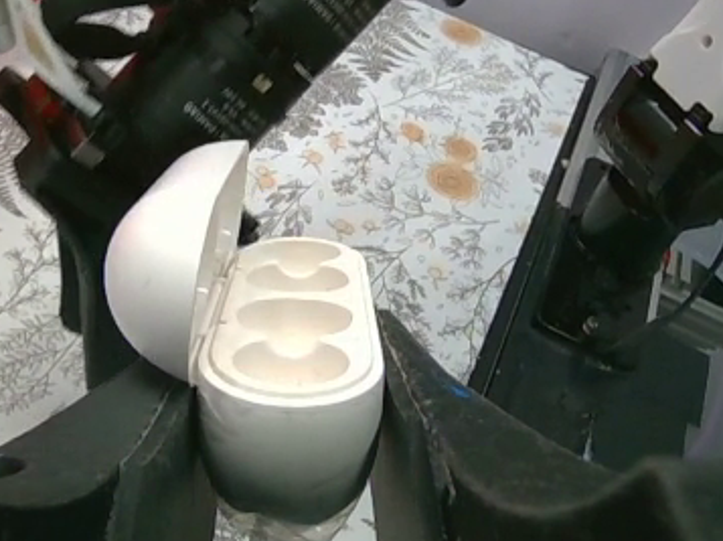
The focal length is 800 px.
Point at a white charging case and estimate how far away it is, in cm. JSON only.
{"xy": [266, 321], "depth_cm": 11.1}
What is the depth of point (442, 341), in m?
0.483
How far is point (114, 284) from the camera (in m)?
0.098
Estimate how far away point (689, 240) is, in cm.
59.9
